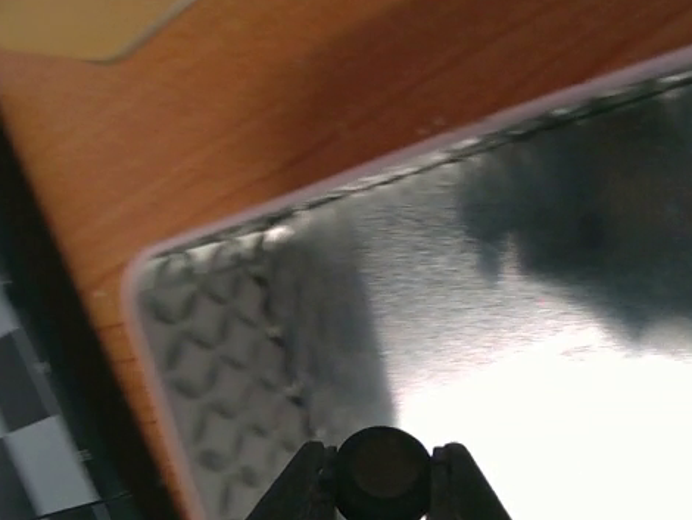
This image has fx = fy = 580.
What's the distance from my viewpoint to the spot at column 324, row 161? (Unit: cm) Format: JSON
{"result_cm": 14.7}
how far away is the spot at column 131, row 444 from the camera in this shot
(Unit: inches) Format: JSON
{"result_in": 7.7}
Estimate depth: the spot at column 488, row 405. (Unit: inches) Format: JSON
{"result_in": 5.4}
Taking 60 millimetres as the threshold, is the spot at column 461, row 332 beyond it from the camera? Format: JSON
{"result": true}
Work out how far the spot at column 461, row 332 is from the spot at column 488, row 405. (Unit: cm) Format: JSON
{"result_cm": 1.9}
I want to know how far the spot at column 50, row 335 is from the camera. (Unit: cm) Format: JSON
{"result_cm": 18.9}
